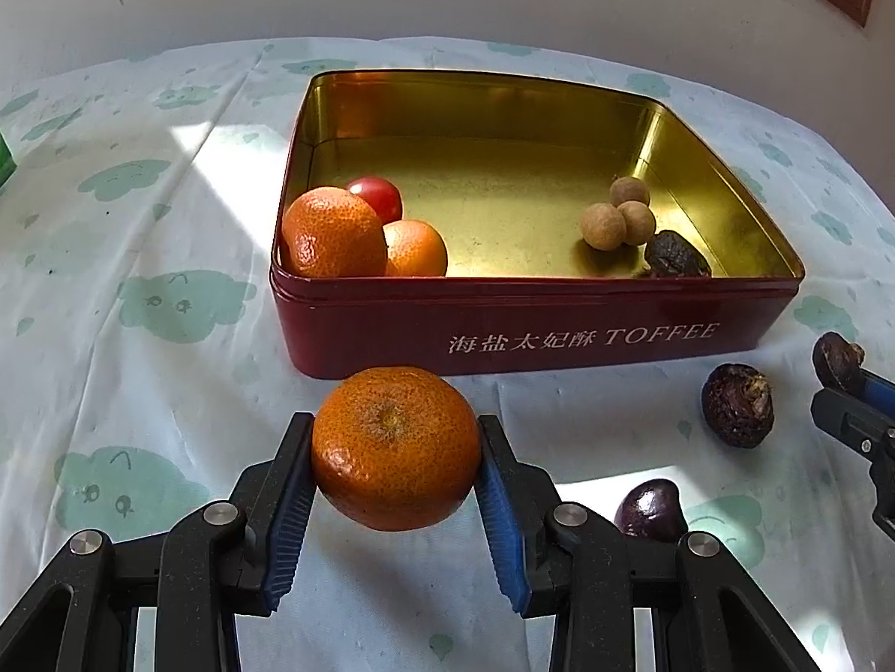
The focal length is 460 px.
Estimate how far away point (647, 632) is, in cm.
10.8
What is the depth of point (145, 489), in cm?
13.7
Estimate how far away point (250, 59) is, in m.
0.392
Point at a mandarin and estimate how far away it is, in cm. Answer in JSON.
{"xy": [397, 453], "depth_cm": 9.4}
